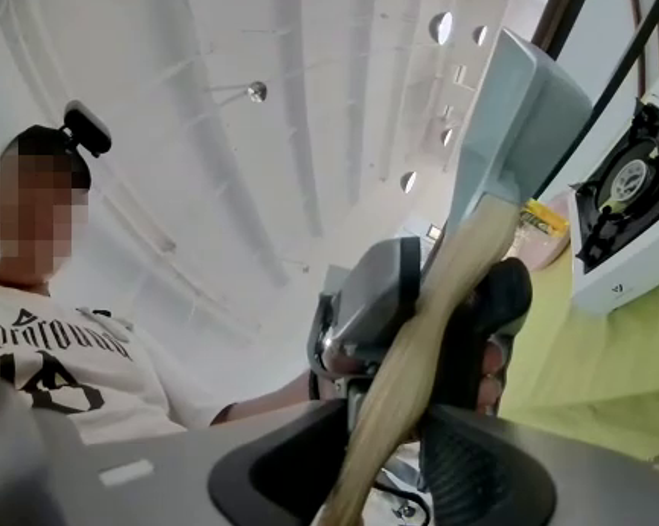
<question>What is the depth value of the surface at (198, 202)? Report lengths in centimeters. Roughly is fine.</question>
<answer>Roughly 276 centimeters</answer>
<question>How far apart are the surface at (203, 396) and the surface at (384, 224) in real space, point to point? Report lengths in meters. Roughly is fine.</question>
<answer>Roughly 5.73 meters</answer>
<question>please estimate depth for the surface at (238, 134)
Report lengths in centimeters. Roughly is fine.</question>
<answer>Roughly 281 centimeters</answer>
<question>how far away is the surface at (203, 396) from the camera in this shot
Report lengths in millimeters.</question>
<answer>Roughly 4027 millimeters</answer>
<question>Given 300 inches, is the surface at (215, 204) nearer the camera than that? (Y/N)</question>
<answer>Y</answer>
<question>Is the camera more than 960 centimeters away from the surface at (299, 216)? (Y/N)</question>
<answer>N</answer>
